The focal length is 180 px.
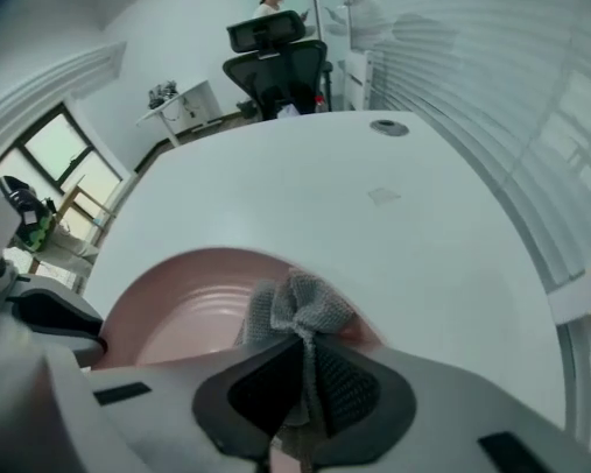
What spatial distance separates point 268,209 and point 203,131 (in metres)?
3.273

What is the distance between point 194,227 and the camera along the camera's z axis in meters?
0.192

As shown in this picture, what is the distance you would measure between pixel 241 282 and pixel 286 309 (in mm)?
42

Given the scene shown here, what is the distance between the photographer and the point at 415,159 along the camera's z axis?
188mm

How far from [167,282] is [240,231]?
0.081 meters

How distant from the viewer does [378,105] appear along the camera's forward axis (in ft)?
1.596

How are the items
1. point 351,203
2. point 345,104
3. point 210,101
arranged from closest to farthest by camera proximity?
point 351,203, point 345,104, point 210,101

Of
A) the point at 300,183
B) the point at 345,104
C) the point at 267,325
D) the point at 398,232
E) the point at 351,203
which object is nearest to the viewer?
the point at 267,325

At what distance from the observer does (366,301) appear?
114 millimetres

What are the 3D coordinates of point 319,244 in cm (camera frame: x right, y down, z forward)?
(2.1, 0.6, 14.7)

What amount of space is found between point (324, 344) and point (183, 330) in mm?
115

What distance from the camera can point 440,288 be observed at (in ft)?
0.343

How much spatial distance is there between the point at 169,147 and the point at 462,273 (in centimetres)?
364.8

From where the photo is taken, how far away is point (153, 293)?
11.8cm

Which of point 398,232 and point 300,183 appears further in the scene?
point 300,183

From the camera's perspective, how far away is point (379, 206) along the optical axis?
0.514ft

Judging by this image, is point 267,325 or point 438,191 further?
point 438,191

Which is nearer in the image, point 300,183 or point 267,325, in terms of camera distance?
point 267,325

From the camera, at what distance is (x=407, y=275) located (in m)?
0.116

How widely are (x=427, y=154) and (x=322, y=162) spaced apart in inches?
5.77

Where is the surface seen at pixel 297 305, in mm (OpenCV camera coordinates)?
(1, 44, 107)

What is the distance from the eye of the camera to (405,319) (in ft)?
0.329

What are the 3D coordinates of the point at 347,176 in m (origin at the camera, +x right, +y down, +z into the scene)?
(0.058, -0.068, 0.188)
